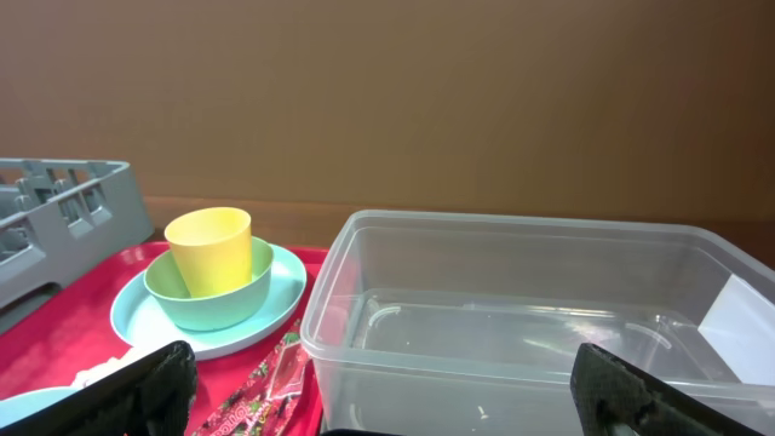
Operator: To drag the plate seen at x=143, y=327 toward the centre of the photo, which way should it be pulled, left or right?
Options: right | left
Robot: right
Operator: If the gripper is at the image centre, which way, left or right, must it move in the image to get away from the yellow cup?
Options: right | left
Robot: right
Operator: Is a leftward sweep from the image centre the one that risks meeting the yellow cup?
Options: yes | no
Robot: yes
